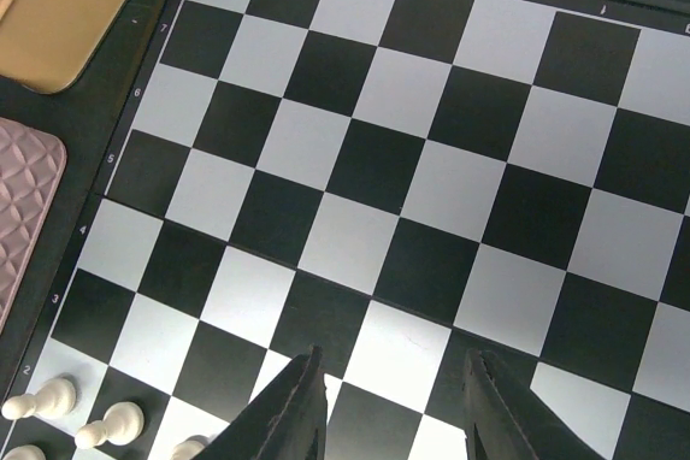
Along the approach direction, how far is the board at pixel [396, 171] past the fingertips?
99 millimeters
